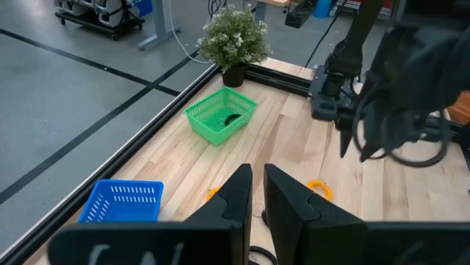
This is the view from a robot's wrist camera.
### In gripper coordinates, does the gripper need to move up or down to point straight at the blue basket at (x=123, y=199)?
down

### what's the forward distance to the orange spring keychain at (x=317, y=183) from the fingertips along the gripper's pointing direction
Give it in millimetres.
343

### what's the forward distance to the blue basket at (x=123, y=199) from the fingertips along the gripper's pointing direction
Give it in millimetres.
269

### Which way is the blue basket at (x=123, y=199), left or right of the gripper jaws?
left

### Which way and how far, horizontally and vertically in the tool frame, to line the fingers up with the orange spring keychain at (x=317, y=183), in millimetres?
right by 160, then down by 214

